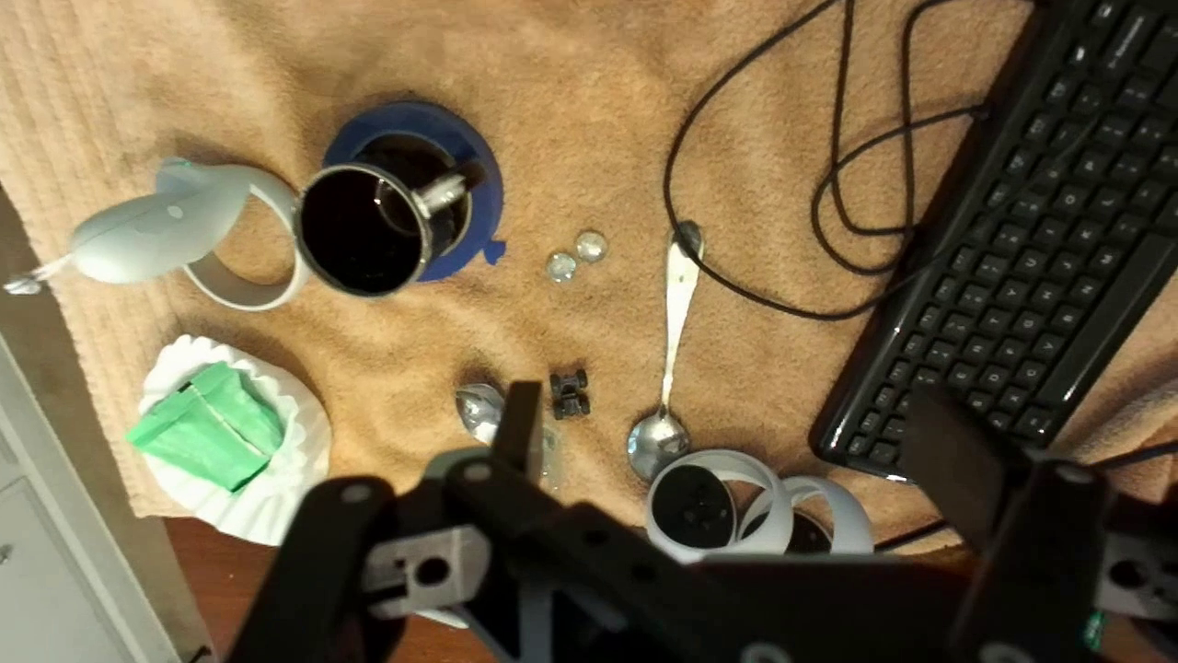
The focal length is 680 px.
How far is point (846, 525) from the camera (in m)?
0.431
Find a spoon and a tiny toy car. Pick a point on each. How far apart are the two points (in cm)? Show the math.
Spoon: pixel (678, 284), depth: about 42.7 cm
Tiny toy car: pixel (571, 392), depth: about 46.4 cm
Difference in the image plane: about 10.0 cm
Depth difference = 46.4 - 42.7 = 3.7 cm
Distance = sqrt(difference in the image plane^2 + depth difference^2) = sqrt(10.0^2 + 3.7^2) = 10.7 cm
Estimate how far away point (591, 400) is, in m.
0.473
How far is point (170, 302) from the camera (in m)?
0.492
